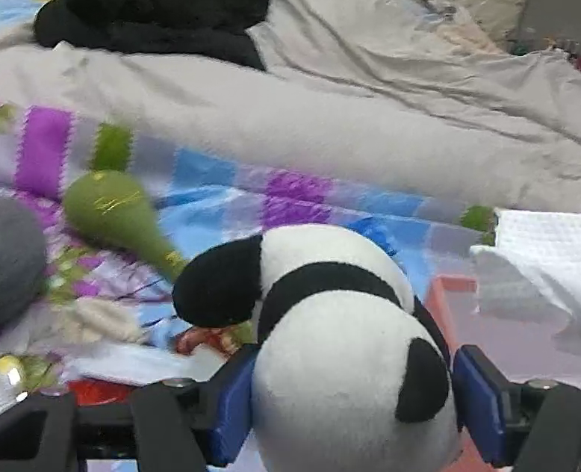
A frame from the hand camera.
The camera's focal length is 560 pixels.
Query: depth from camera for pixel column 344, row 61
Roughly is fine.
Result: Approx. 1.04 m.
Query: Guess how far pixel column 222, row 411 is from the lens. Roughly is fine.
Result: Approx. 0.10 m.
Query: What's the distance between pixel column 222, row 411 and pixel column 1, row 92? Roughly is fine.
Result: Approx. 0.74 m.
